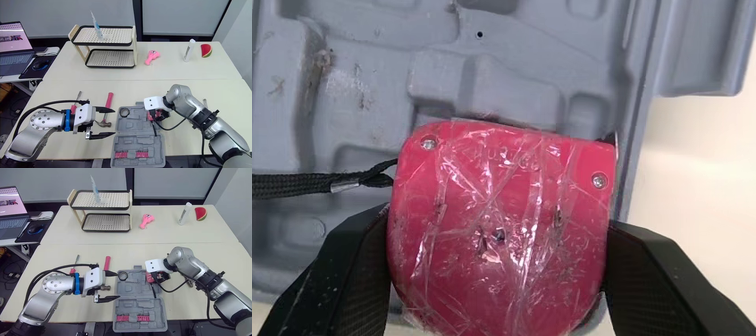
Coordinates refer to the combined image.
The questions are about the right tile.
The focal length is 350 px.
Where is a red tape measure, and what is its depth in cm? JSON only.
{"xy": [497, 256], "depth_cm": 8.3}
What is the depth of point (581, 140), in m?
0.094
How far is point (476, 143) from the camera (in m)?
0.090
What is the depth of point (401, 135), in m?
0.112
